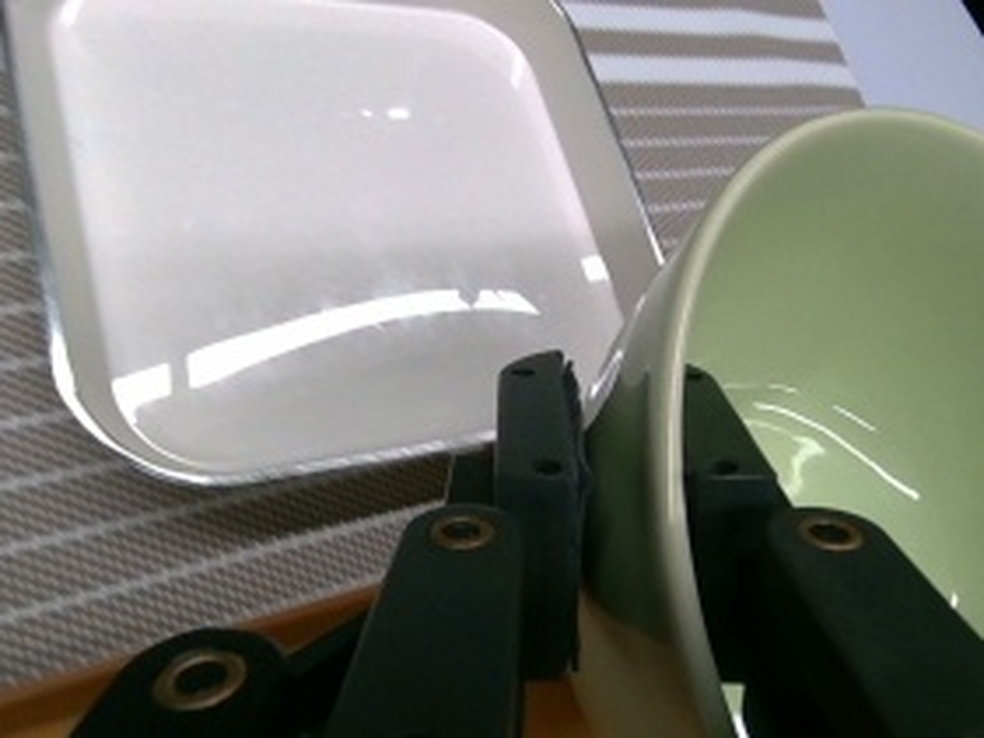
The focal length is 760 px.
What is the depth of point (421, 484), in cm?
18.5
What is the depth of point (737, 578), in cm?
7.5
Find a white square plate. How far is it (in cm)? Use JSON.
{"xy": [295, 194], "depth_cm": 19.4}
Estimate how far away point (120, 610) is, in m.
0.149
